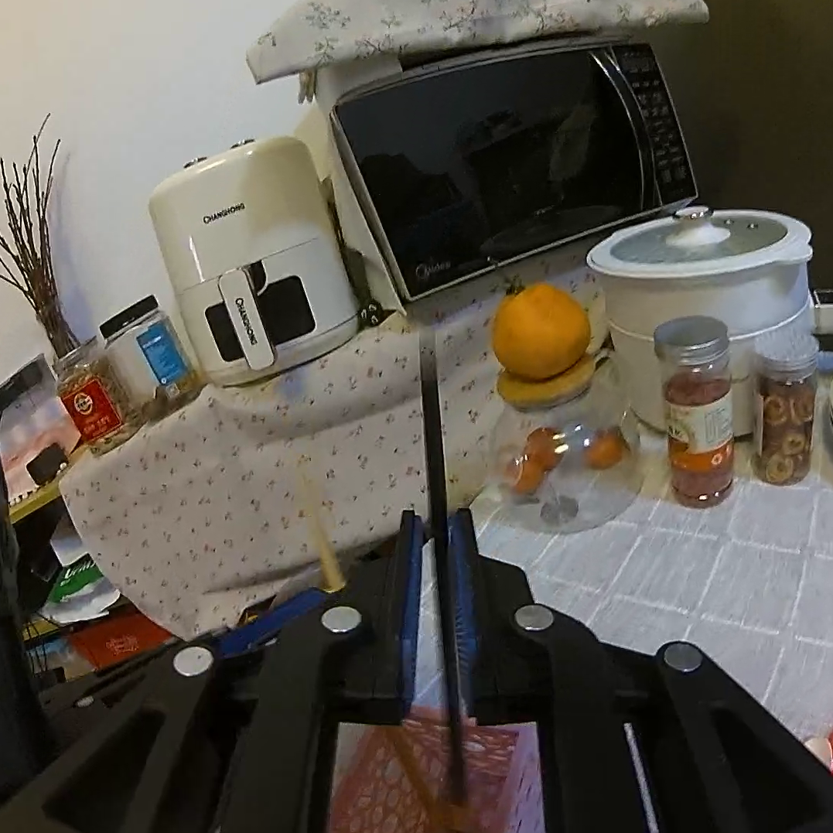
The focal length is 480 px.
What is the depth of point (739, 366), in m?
0.33
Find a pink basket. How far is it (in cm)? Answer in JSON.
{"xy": [376, 810], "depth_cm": 15.4}
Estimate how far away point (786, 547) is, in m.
0.27
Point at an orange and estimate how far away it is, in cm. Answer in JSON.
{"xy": [540, 329], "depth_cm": 34.2}
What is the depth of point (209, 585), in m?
0.62
